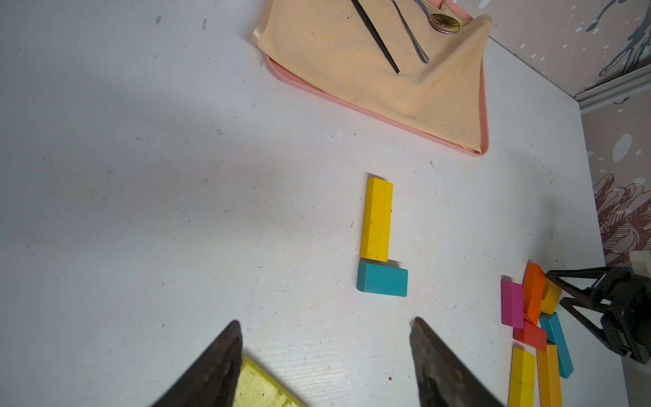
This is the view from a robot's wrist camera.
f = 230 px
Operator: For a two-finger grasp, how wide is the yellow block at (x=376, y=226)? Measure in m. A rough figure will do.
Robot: 0.03 m.
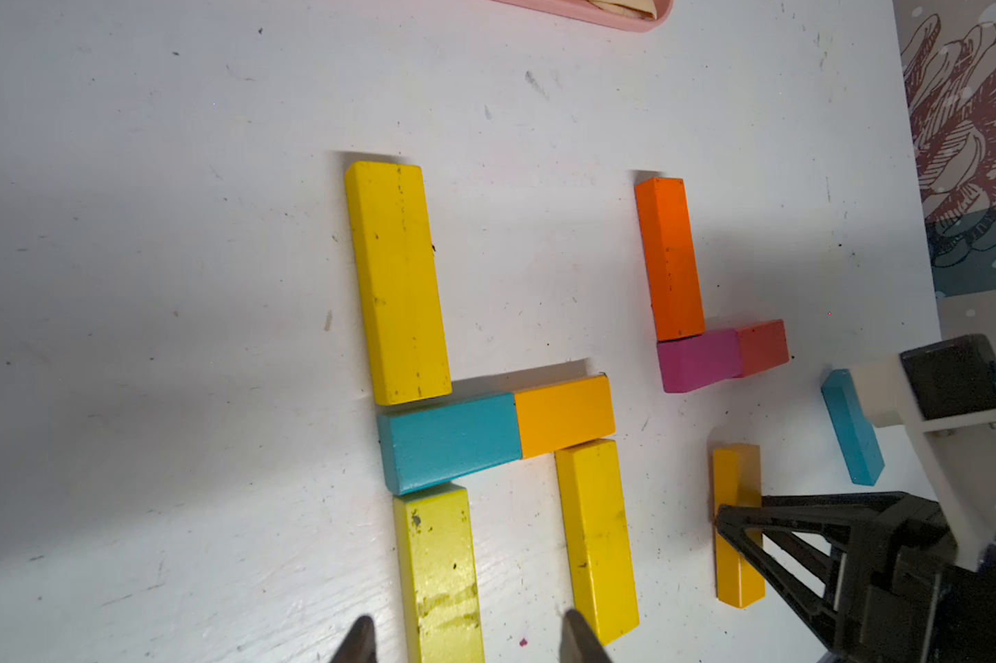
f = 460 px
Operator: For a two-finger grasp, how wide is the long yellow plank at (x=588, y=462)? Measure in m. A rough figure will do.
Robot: 0.03 m.
